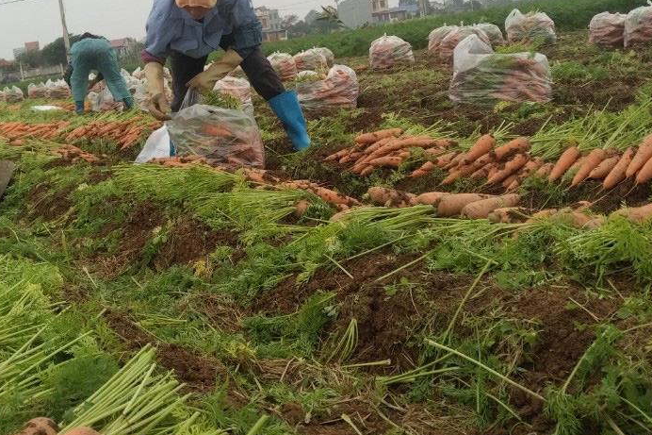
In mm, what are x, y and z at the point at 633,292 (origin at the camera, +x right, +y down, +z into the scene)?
(1229, 292, 2881)

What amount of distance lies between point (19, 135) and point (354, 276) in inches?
308

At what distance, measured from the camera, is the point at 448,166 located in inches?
208

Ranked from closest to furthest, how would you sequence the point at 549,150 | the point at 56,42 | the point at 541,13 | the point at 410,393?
the point at 410,393 → the point at 549,150 → the point at 541,13 → the point at 56,42

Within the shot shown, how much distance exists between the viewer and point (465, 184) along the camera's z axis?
5.04 metres

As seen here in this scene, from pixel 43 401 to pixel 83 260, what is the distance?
8.02 feet

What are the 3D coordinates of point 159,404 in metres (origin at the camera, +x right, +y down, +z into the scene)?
(-0.56, 0.63, 2.19)

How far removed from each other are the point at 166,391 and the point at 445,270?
60.2 inches

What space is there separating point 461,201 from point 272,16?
200 feet

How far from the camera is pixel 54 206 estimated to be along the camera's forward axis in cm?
561

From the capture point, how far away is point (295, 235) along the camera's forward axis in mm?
3795

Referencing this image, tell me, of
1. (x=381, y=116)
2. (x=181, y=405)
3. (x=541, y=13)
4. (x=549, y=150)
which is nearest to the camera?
(x=181, y=405)

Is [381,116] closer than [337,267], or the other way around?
[337,267]

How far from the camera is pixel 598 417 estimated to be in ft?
7.44

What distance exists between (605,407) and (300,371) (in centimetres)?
112

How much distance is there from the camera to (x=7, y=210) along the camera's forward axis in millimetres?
6155

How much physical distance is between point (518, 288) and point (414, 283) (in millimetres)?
448

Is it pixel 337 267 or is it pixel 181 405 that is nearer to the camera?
pixel 181 405

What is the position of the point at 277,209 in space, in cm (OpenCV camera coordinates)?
(-32, -5, 412)

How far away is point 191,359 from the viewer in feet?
8.59

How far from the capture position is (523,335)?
260 cm

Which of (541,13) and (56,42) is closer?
(541,13)

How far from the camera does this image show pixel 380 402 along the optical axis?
2608 millimetres
